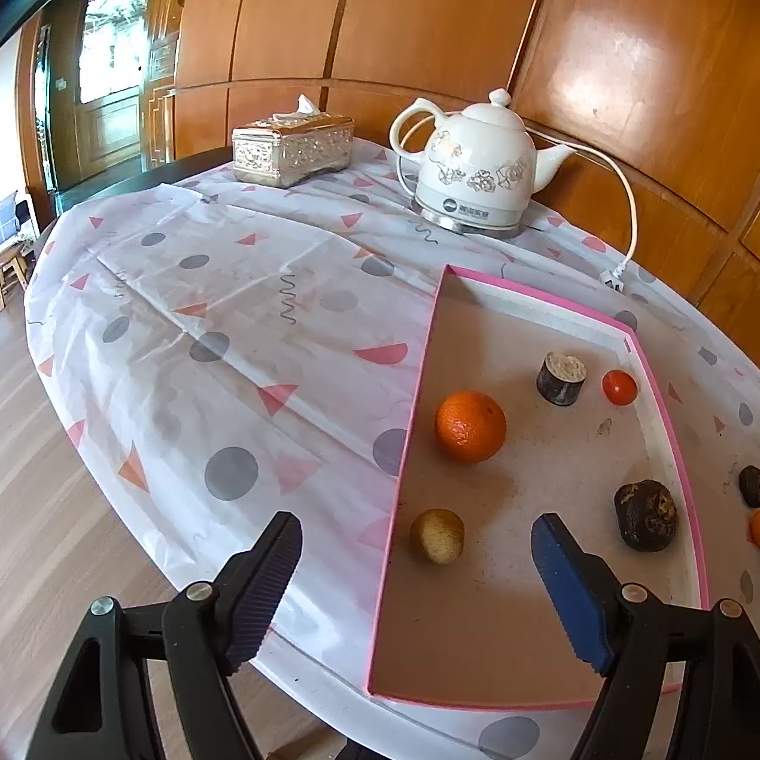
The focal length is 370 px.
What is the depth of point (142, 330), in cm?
22.2
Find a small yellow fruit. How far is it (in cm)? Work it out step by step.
Location: (436, 530)
Edges: (437, 508), (437, 564)
Span in pixels = 564 - 508 = 56 px
Physical span ≈ 2.5 cm
Distance = focal length × physical span / span in pixels = 370 × 2.5 / 56 = 16.5 cm
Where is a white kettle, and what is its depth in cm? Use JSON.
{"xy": [479, 174], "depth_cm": 35.2}
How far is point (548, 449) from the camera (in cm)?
22.5
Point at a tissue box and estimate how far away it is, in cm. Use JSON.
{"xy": [283, 149], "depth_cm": 38.7}
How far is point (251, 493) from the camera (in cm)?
17.3
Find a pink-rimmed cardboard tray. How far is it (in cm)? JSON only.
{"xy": [470, 633], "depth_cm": 15.0}
